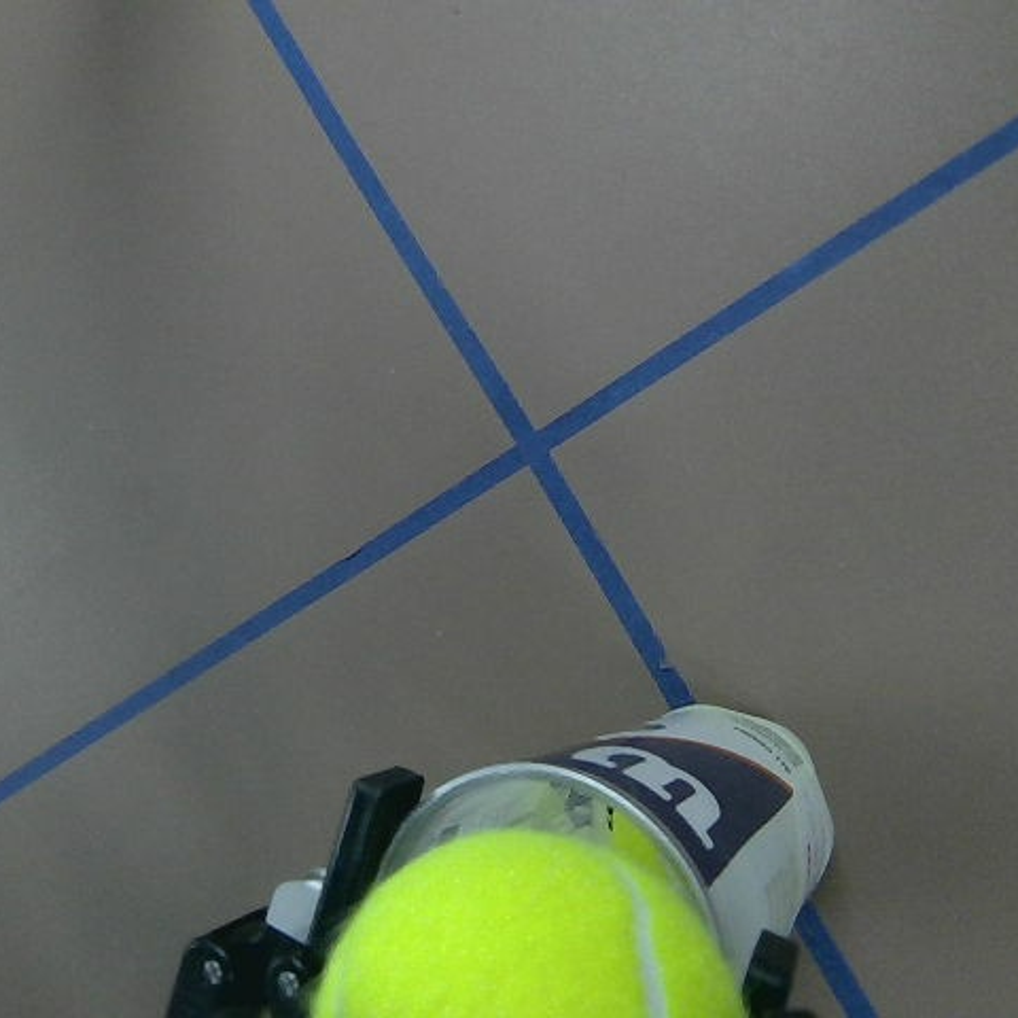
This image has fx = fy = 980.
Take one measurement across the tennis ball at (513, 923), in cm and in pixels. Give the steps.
Real size ~ 6.1 cm
Edge pixels: (348, 923), (703, 923)
Size in pixels = 703 - 348 = 355 px
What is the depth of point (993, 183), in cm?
36.0
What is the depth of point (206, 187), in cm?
48.1
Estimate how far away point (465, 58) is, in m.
0.437
